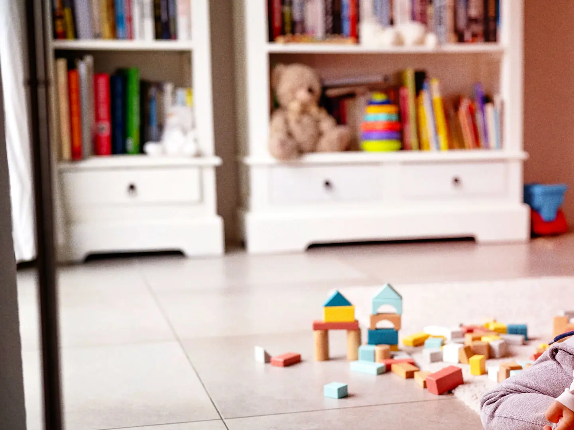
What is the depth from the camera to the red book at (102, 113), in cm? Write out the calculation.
Edge pixels: (102, 72), (103, 155)
Actual size across the line of sight ≈ 30.3 cm
Apparent size = √((103 − 102)² + (155 − 72)²) = 83 px
Focal length ≈ 1650 px
Depth = focal length × actual size / apparent size = 1650 × 30.3 / 83 = 602.3 cm
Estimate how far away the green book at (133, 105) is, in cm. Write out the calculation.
Edge pixels: (133, 67), (133, 154)
Actual size across the line of sight ≈ 32.0 cm
Apparent size = 154 − 67 = 87 px
Depth = focal length × actual size / apparent size = 1650 × 32.0 / 87 = 606.9 cm
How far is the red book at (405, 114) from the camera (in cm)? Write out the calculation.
Edge pixels: (402, 85), (407, 150)
Actual size across the line of sight ≈ 24.8 cm
Apparent size = √((407 − 402)² + (150 − 85)²) = 65 px
Depth = focal length × actual size / apparent size = 1650 × 24.8 / 65 = 629.5 cm
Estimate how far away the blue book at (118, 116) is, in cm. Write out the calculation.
Edge pixels: (117, 69), (117, 154)
Actual size across the line of sight ≈ 31.0 cm
Apparent size = 154 − 69 = 85 px
Depth = focal length × actual size / apparent size = 1650 × 31.0 / 85 = 601.8 cm
